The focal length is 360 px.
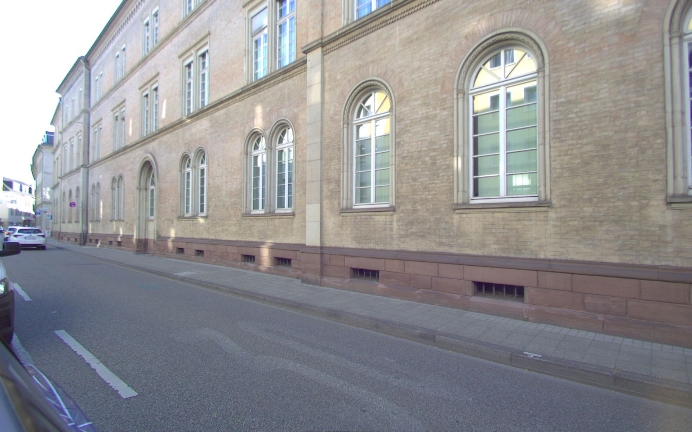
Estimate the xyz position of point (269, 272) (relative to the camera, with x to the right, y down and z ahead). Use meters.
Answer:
(-2.13, 1.67, 10.69)

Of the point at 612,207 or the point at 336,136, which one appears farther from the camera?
the point at 336,136

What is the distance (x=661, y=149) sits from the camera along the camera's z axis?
4.60m

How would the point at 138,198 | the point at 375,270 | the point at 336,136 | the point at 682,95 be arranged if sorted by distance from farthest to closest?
the point at 138,198
the point at 336,136
the point at 375,270
the point at 682,95

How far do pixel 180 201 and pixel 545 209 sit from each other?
1441cm

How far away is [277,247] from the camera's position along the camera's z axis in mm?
10484

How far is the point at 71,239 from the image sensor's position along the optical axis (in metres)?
29.7

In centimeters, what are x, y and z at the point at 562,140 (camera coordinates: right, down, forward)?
(328, -106, 532)

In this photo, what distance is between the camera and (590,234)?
16.6 ft

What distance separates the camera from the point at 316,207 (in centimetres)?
892

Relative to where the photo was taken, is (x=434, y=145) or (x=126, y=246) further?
(x=126, y=246)

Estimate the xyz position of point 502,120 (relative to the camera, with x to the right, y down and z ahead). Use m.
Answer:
(2.77, -1.58, 6.17)

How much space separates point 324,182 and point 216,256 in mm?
6316

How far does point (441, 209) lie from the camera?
21.9 feet

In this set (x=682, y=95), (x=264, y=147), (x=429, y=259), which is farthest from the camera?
(x=264, y=147)

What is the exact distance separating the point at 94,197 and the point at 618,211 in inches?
1239

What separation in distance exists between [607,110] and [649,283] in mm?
2275

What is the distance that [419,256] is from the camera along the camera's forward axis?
6875 millimetres

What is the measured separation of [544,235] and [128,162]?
72.2 feet

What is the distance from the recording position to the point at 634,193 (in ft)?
15.8

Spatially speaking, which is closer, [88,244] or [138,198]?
[138,198]

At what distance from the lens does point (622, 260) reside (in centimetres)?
481

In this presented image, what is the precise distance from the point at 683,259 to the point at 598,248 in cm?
86
